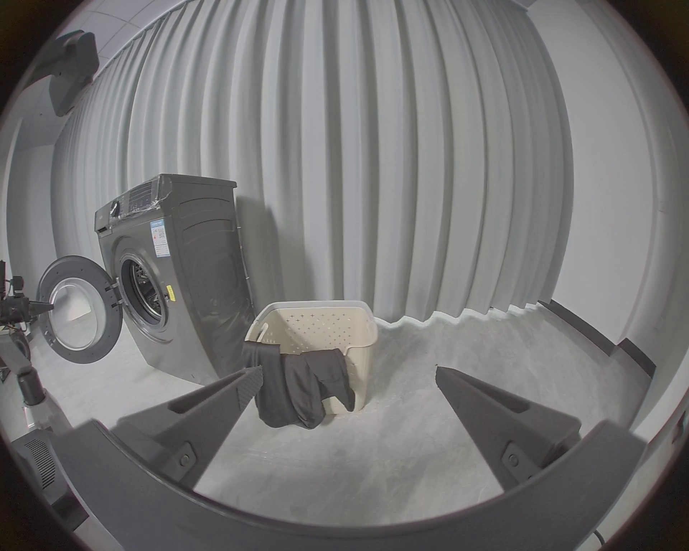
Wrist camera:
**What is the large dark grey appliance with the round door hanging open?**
It is a front-loading washing machine.

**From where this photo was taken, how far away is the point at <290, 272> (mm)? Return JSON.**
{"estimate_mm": 1010}

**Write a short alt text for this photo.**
A robot gripper's view of a laundry setup in front of a long pale curtain.

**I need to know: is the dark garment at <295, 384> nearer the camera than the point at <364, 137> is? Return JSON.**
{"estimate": true}

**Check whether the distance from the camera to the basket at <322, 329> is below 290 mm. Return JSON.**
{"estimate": false}

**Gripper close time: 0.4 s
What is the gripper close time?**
The gripper close time is 0.4 s.

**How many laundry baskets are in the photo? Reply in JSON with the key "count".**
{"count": 1}

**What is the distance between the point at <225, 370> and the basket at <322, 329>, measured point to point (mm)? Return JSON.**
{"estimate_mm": 449}

